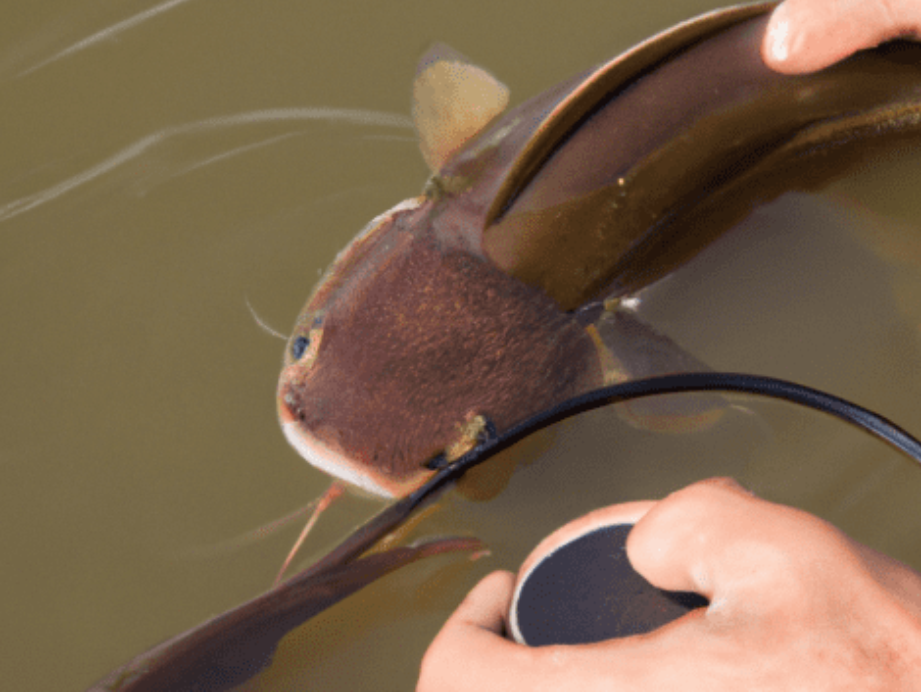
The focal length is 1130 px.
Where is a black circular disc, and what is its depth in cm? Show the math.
Pixel: (592, 594)
Edges: (516, 600), (708, 600)
Size in pixels = 708 − 516 = 192 px
True size ≈ 7.0 cm
Distance from the camera = focal length × true size / size in pixels = 1130 × 7.0 / 192 = 41.2 cm
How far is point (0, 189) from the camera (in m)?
0.605
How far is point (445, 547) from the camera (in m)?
0.538
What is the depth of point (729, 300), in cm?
55.9
